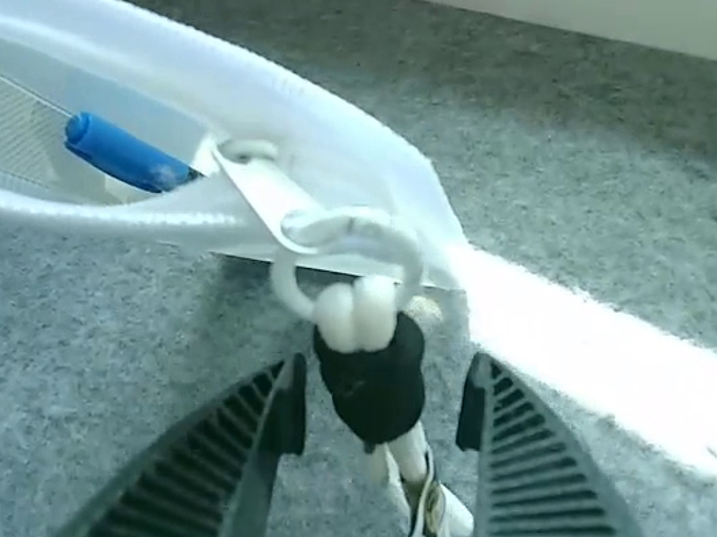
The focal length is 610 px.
depth gap the spot at pixel (621, 464) vs the blue pen at (121, 154)	3.5 cm
closer to viewer the spot at pixel (264, 208) vs the spot at pixel (75, 461)	the spot at pixel (264, 208)
the pouch at (170, 65) distance from lens	10.1 cm
depth of the spot at pixel (280, 339)	27.6 cm
point-to-point distance the pouch at (170, 65)–the blue pen at (121, 154)	9.3 cm
